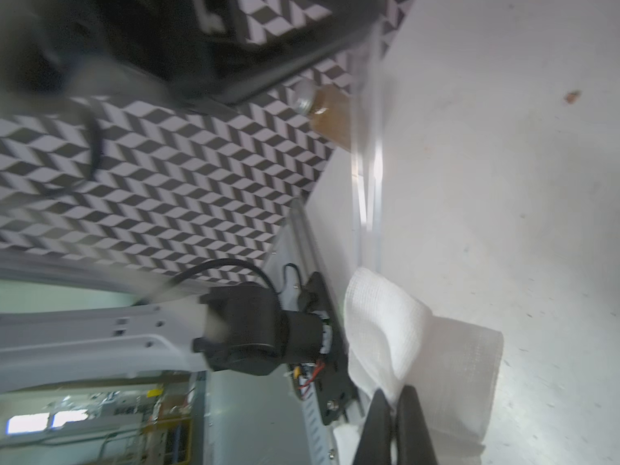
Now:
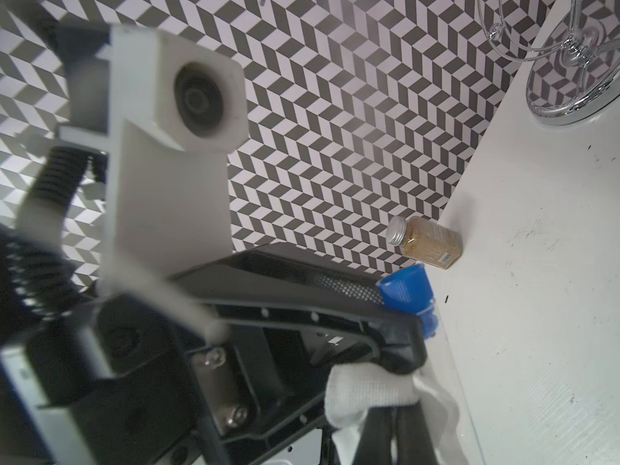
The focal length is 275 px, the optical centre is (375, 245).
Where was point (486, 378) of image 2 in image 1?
[389, 249]
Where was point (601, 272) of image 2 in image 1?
[504, 127]
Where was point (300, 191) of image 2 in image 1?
hidden
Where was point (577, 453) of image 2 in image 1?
[463, 291]
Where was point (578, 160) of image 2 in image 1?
[498, 24]
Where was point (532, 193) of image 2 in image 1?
[452, 64]
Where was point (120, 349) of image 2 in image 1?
moved
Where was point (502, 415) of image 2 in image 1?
[401, 278]
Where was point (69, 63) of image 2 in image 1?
moved
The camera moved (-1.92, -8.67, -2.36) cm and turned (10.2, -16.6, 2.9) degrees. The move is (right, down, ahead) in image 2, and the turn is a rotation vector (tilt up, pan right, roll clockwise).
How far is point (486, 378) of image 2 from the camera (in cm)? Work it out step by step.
Same point in image 1: (389, 249)
Lens distortion: small, but non-square pixels can throw off triangulation
Depth ≈ 31.8 cm
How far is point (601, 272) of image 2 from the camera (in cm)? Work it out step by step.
Same point in image 1: (504, 127)
Lens distortion: small, but non-square pixels can throw off triangulation
Depth ≈ 24.4 cm
